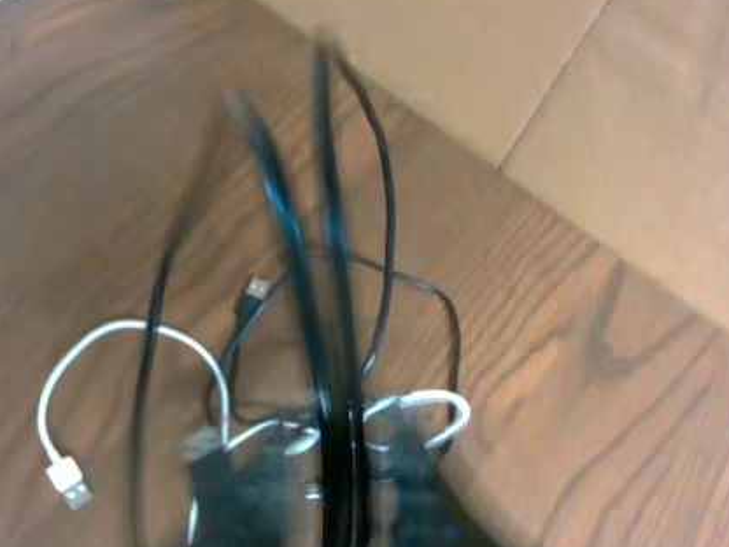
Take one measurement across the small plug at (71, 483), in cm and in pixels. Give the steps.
Actual size ≈ 3.1 cm
Edges: (56, 461), (85, 504)
Size in pixels = sqrt((85 - 56)^2 + (504 - 461)^2) = 52 px
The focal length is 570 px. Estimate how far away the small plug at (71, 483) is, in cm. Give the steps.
Depth = focal length * actual size / size in pixels = 570 * 3.1 / 52 = 34.0 cm
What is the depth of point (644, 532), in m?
0.348
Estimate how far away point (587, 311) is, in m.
0.413
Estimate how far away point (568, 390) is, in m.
0.384
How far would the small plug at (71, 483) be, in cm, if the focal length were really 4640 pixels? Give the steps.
Depth = focal length * actual size / size in pixels = 4640 * 3.1 / 52 = 276.6 cm
